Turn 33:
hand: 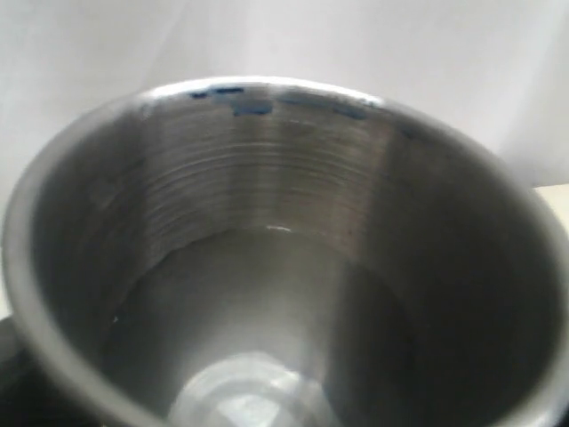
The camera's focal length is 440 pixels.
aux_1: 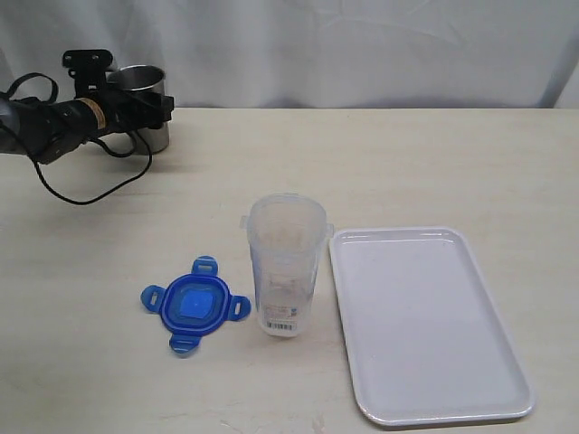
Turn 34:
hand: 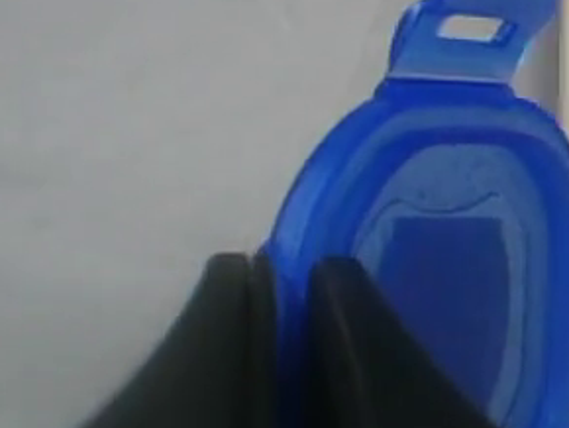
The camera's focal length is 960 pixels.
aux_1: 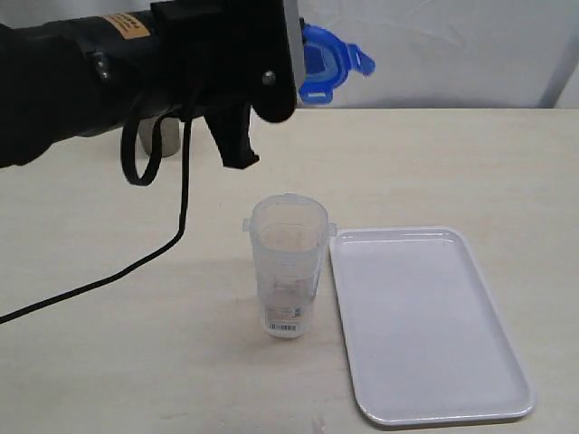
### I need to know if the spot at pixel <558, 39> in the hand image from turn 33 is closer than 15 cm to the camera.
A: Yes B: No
B: No

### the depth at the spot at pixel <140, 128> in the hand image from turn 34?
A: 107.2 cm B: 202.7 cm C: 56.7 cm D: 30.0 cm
C: 56.7 cm

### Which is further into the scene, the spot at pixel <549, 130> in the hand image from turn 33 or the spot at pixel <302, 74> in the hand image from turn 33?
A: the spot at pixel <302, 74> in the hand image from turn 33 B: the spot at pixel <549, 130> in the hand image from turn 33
B: the spot at pixel <549, 130> in the hand image from turn 33

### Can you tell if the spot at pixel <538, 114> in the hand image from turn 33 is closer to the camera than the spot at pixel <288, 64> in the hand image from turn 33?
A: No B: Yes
A: No

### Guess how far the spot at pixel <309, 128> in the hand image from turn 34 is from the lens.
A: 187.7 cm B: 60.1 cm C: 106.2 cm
B: 60.1 cm

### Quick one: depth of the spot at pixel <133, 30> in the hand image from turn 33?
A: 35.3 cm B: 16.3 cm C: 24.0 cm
B: 16.3 cm

